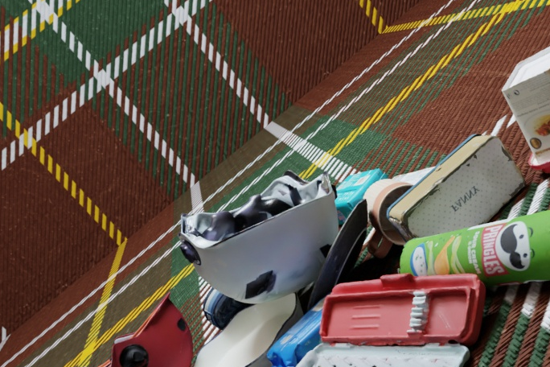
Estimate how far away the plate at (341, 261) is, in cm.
100.6
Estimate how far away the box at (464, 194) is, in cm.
93.7
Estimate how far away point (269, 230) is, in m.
0.96
